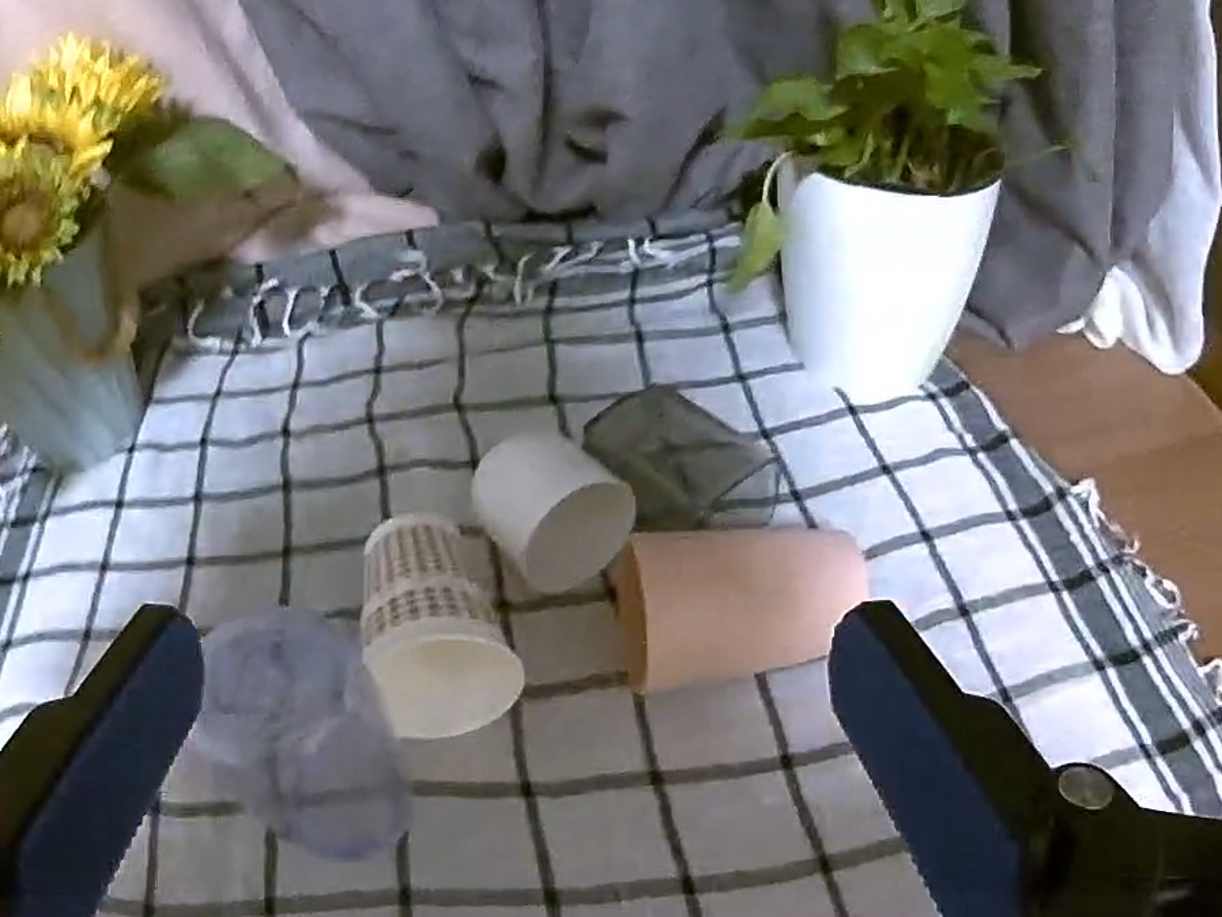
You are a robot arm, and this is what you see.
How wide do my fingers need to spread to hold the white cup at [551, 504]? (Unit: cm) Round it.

6 cm wide.

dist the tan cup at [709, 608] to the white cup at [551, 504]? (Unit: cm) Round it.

9 cm

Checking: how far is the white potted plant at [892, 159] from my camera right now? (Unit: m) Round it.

It's about 0.46 m away.

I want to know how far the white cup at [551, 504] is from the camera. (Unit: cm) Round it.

Its depth is about 39 cm.

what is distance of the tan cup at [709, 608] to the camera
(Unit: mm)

I'd estimate 334 mm.

